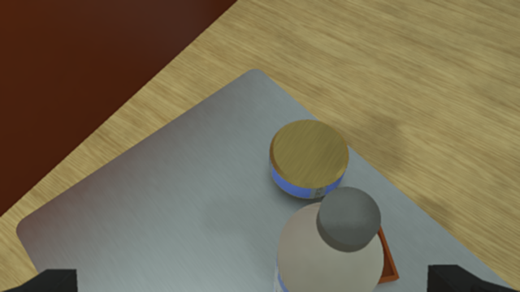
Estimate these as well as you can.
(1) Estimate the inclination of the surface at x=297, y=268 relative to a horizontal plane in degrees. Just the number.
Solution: 65
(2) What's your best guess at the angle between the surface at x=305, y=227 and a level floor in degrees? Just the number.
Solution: 65
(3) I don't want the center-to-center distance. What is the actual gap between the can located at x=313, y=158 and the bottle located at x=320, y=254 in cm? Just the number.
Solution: 6.3
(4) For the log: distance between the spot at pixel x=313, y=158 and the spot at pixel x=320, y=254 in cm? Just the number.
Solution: 20.4
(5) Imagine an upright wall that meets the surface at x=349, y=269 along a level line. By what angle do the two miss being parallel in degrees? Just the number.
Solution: 25
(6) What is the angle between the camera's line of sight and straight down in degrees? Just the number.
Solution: 31
